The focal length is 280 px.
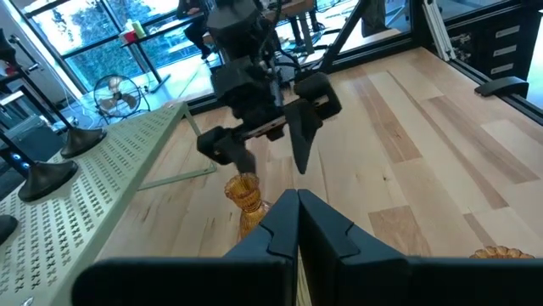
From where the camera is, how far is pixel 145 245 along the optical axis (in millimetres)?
421

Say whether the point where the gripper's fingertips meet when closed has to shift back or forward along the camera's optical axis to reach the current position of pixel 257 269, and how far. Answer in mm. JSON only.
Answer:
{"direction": "back", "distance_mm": 75}

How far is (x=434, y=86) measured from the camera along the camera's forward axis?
0.51 meters

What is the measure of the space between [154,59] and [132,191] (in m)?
4.55

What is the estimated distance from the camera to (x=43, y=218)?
0.950 ft

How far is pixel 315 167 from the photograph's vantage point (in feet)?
1.43

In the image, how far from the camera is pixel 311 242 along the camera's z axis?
0.08m

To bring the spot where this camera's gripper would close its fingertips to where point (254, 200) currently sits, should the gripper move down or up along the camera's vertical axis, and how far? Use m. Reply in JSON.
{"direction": "down", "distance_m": 0.031}

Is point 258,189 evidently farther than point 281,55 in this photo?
No

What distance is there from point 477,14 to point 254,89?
62.8 cm

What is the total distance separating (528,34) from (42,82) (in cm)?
573.5

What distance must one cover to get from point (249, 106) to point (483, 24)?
62.3 cm

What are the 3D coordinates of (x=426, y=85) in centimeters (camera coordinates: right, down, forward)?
(28.9, -13.3, 51.5)

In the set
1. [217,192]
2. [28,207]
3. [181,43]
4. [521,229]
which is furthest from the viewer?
[181,43]

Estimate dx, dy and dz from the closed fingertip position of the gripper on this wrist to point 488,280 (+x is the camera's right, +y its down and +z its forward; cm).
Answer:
(1.8, -0.3, -7.4)

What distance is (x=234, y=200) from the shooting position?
300mm

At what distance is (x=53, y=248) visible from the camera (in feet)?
0.79

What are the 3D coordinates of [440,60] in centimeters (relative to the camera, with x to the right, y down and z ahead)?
(35.3, -20.0, 57.4)

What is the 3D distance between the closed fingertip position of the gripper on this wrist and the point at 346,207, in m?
0.26

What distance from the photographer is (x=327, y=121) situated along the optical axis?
53.0 cm

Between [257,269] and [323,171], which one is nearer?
[257,269]

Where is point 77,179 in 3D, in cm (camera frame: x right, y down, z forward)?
(-24.5, 3.0, 34.0)

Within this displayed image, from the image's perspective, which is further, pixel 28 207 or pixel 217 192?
pixel 217 192

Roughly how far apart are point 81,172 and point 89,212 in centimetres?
11.5

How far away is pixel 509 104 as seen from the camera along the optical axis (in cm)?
40.3

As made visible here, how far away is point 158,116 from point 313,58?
0.56 metres

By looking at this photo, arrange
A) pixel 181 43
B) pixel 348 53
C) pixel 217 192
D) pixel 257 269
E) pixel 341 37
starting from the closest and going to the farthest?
pixel 257 269
pixel 217 192
pixel 341 37
pixel 348 53
pixel 181 43
